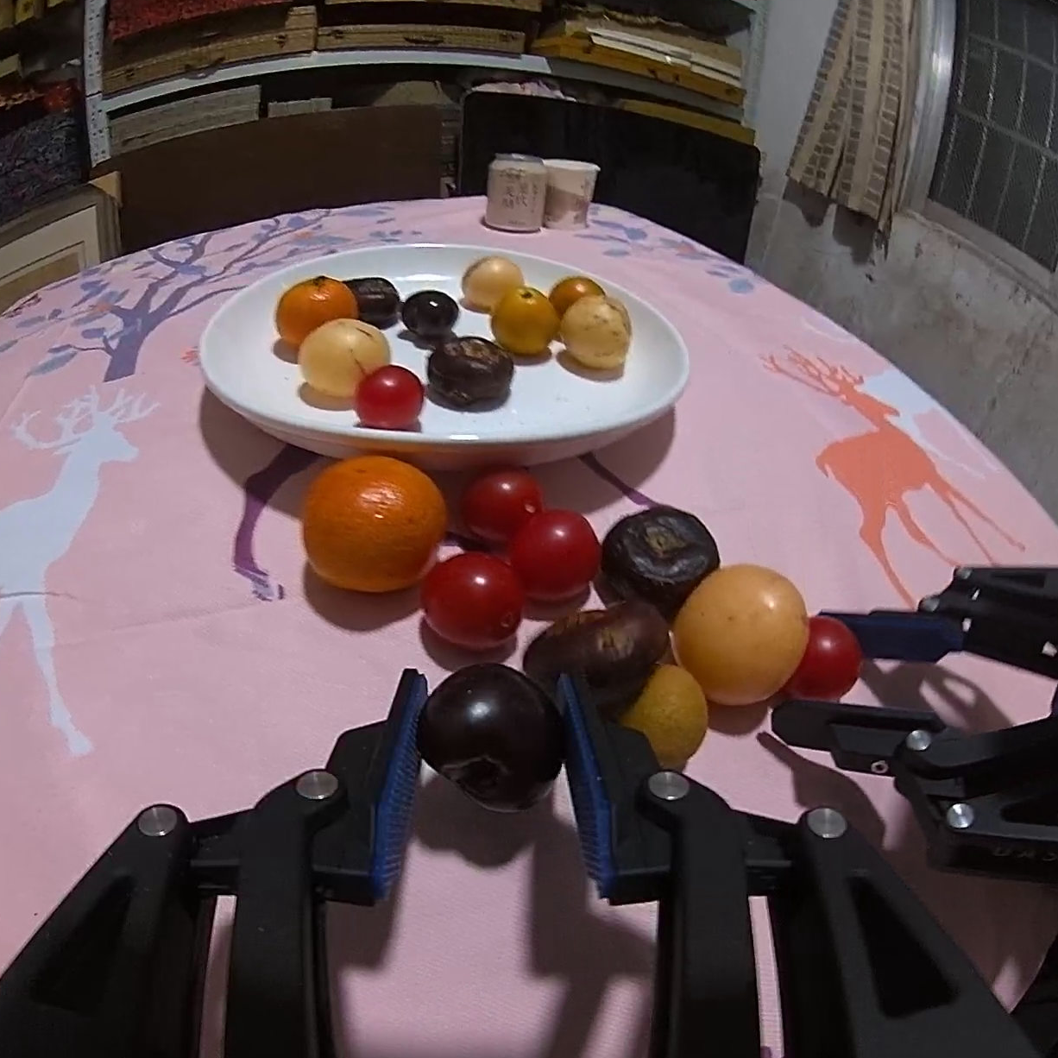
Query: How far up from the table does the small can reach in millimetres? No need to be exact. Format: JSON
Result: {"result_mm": 81}
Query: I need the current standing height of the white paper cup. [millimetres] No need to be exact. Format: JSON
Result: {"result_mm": 80}
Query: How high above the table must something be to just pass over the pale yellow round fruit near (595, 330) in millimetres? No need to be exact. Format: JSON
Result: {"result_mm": 44}
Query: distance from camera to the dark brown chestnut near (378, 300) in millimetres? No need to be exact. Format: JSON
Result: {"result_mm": 283}
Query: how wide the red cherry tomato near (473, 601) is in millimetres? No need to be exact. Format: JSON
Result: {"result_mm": 30}
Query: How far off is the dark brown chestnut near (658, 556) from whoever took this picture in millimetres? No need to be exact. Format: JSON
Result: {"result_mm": 170}
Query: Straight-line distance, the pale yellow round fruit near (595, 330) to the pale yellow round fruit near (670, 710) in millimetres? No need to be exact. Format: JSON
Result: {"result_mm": 201}
